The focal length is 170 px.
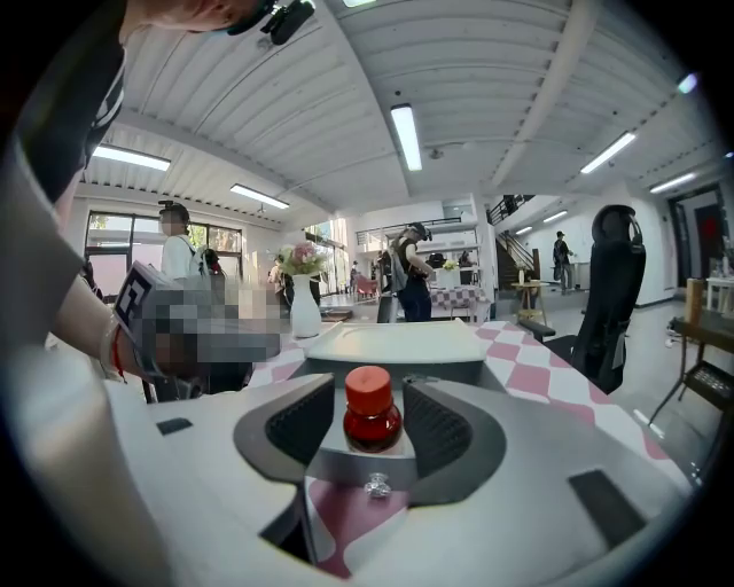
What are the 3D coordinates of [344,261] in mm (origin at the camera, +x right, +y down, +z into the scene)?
(-713, -914, 5646)

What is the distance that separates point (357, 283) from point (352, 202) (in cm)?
248.8

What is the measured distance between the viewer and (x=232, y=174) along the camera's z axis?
219.3cm

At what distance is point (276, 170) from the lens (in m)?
2.410

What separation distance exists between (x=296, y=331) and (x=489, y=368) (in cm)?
53.5

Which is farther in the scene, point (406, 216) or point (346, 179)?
point (406, 216)

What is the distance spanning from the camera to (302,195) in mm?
3187

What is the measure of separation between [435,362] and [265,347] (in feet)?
0.620

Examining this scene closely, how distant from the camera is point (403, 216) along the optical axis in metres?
5.263

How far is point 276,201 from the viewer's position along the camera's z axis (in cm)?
279.4

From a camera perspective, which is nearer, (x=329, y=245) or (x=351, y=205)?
(x=351, y=205)

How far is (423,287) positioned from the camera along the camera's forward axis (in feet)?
4.956

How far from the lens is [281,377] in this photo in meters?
0.294

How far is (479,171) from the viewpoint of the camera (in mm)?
2681

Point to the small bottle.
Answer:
[373, 428]

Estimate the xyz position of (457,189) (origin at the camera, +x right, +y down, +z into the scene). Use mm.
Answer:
(2007, -2207, 3252)

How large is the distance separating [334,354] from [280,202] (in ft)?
11.556

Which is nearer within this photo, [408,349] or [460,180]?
[408,349]
